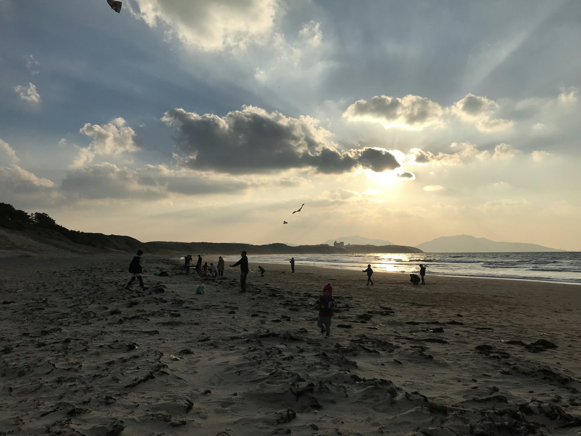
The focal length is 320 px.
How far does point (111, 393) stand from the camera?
4145mm

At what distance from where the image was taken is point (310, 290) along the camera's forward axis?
60.4 feet

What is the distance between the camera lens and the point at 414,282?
23219 mm

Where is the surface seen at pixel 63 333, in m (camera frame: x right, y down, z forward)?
(-4.92, 2.50, 6.87)

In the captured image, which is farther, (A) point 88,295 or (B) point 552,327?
(A) point 88,295

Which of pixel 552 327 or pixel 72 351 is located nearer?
pixel 72 351

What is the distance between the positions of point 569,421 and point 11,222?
64.2 metres

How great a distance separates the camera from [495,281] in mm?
26672

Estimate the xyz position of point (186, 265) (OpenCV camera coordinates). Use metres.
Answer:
(-8.23, 3.73, 25.11)

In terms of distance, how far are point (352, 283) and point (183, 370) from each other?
782 inches

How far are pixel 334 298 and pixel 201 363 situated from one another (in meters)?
10.2

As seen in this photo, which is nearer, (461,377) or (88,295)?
(461,377)

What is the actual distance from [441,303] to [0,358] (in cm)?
1529

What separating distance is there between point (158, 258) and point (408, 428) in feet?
219

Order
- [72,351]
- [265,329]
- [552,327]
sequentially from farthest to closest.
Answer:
[552,327] → [265,329] → [72,351]

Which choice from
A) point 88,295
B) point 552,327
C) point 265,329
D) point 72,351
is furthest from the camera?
point 88,295

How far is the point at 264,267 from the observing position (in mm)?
46312

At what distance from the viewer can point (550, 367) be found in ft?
19.5

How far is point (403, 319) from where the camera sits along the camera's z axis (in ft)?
33.9

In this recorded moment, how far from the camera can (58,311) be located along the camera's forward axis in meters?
9.05

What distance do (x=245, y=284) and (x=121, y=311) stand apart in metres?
7.51

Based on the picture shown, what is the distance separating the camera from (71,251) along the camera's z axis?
50.5 metres

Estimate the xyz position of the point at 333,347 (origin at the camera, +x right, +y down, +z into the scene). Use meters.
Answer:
(0.92, 2.73, 6.70)
